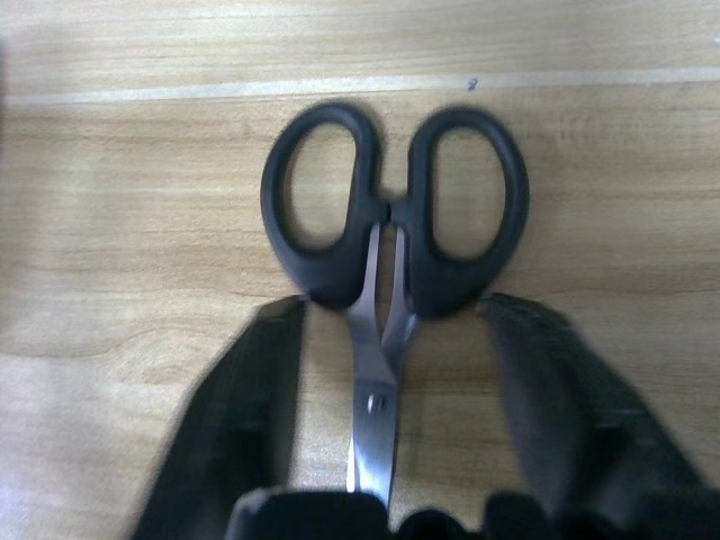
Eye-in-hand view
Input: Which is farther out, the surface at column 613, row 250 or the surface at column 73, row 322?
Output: The surface at column 73, row 322.
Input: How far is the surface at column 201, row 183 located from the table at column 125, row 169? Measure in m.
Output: About 0.027 m.
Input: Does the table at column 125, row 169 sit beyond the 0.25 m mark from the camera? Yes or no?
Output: No.
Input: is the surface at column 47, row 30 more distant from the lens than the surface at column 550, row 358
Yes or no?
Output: Yes.
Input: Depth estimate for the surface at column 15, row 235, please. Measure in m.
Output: About 0.140 m.
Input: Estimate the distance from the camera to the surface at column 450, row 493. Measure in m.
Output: About 0.106 m.
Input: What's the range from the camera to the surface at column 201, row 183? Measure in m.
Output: About 0.133 m.
